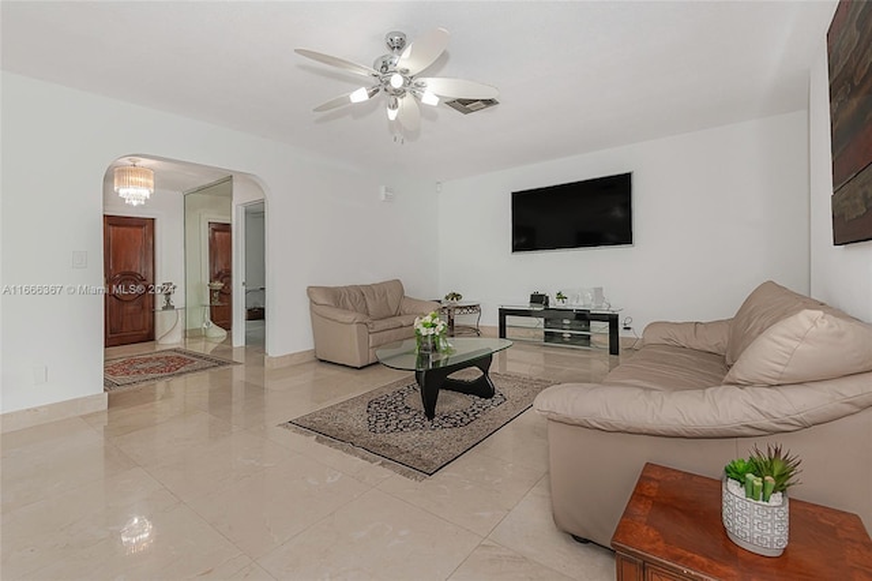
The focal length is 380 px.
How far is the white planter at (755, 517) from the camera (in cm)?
88.3
